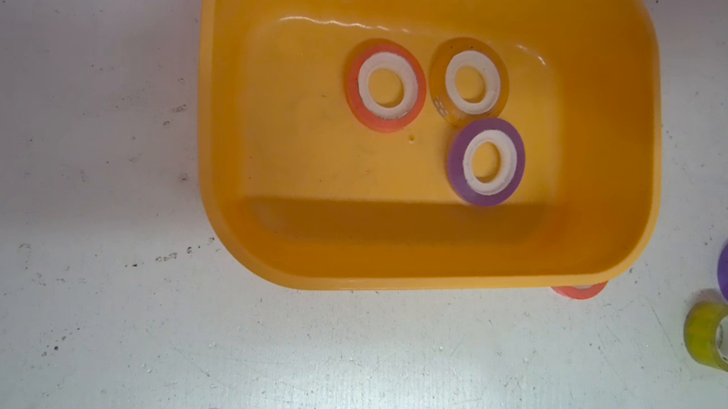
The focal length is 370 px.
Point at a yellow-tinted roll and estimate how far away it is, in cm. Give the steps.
Location: (719, 327)
Endpoints: (715, 367), (725, 305)
Apparent size = √((725 - 715)² + (367 - 305)²) = 63 px
True size ≈ 4.4 cm
Depth = focal length × true size / apparent size = 370 × 4.4 / 63 = 25.8 cm
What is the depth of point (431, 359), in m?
0.248
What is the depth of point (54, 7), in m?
0.207
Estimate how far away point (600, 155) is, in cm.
23.6
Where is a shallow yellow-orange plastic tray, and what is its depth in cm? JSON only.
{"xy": [331, 202], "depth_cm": 23.6}
